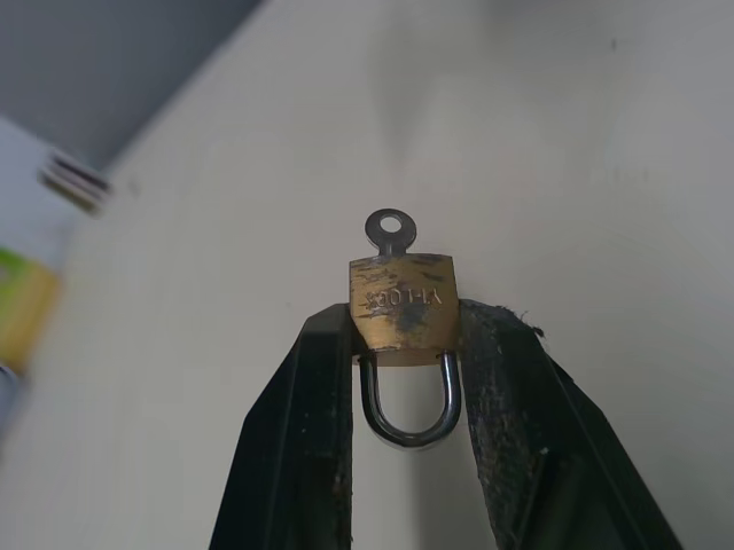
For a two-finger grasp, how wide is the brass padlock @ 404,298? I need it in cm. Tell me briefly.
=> The real-world width of the brass padlock @ 404,298 is close to 2.0 centimetres.
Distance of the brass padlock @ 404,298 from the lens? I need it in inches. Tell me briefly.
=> Relative to the camera, the brass padlock @ 404,298 sits at a depth of 3.6 inches.
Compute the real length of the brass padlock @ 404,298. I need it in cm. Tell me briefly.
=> End to end, the brass padlock @ 404,298 spans about 5.5 centimetres.
